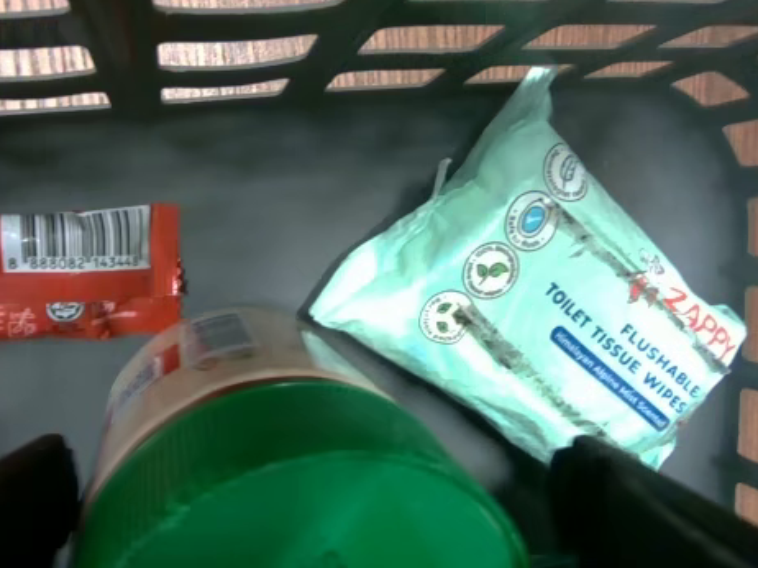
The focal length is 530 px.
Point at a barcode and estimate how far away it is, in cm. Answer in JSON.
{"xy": [94, 240], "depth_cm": 12.4}
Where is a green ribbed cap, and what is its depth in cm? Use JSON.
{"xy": [294, 476], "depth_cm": 6.5}
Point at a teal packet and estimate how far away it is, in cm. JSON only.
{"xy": [515, 294], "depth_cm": 13.3}
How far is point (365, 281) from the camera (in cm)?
13.7
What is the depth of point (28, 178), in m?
0.125
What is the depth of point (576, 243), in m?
0.133
